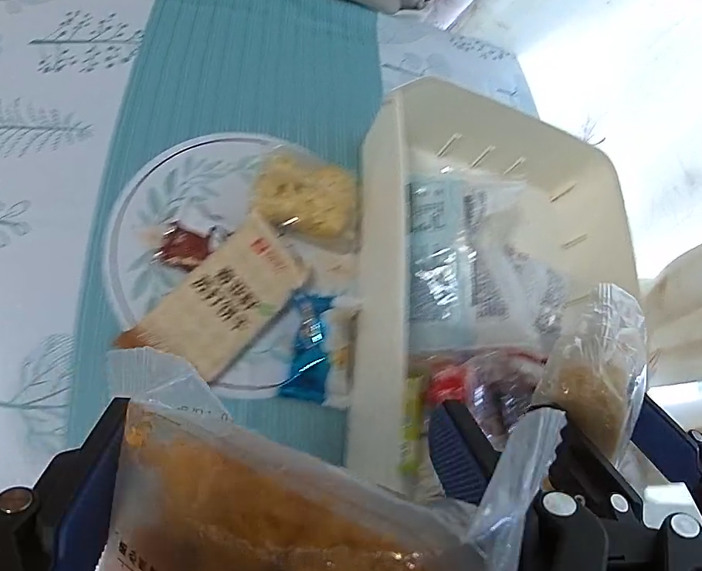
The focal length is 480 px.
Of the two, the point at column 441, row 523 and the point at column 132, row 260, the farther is the point at column 132, row 260.
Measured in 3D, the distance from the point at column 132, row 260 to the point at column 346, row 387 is 0.174 m.
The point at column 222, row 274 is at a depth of 0.301 m.
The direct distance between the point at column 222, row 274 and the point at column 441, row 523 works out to 0.254 m.
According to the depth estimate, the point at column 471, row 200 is 0.347 m from the camera.
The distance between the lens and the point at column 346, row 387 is 0.326 m.
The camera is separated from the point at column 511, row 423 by 0.316 m.
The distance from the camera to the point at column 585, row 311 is 0.163 m.
